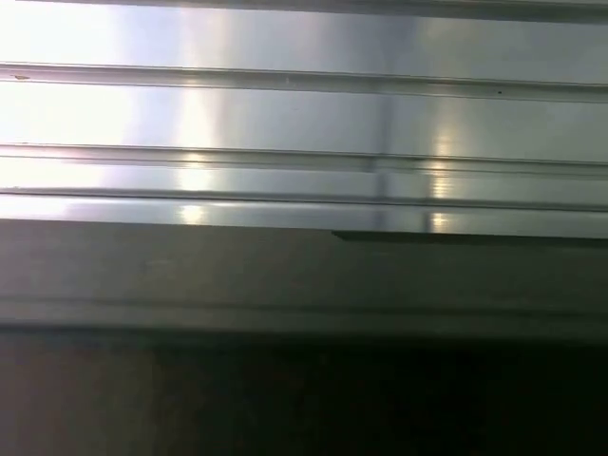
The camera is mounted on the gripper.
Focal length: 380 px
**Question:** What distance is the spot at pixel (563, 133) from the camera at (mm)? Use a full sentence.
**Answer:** The distance from the camera to the spot at pixel (563, 133) is 193 millimetres.

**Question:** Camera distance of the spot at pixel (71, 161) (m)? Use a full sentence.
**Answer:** The camera sees the spot at pixel (71, 161) at a depth of 0.197 metres.

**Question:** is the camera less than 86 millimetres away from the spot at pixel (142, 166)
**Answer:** no

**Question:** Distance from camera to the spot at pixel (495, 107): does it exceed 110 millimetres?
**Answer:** yes

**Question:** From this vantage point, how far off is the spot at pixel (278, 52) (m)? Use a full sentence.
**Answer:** Seen from the camera, the spot at pixel (278, 52) lies at a depth of 0.186 metres.

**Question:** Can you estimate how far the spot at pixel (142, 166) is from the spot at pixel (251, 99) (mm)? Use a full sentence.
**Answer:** The 3D distance between the spot at pixel (251, 99) and the spot at pixel (142, 166) comes to 69 millimetres.

